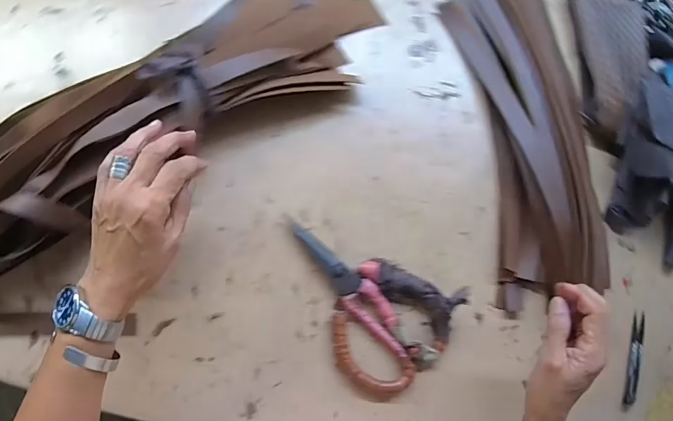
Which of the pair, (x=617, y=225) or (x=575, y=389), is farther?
(x=617, y=225)

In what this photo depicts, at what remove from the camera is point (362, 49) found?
0.42 metres

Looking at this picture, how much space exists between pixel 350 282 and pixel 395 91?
0.19m

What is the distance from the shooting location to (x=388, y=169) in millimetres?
406

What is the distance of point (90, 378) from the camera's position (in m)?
0.26

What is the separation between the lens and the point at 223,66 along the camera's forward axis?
14.23 inches

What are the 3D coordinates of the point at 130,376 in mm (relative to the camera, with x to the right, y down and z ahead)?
(-189, 153, 350)

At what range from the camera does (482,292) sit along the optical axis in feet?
1.28

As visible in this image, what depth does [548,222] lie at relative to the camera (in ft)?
1.24

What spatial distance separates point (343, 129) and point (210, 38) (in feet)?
0.48

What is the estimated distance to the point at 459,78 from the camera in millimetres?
428

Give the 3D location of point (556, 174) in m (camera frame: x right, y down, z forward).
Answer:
(0.211, -0.042, 0.376)

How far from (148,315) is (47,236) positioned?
122 mm

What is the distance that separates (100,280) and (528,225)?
0.37 m

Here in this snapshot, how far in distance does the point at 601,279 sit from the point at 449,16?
0.993 ft

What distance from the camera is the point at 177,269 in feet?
1.22

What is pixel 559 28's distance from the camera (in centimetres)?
43.6

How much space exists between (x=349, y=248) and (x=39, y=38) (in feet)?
1.40

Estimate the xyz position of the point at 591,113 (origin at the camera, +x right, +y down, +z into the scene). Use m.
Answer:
(0.280, -0.114, 0.404)
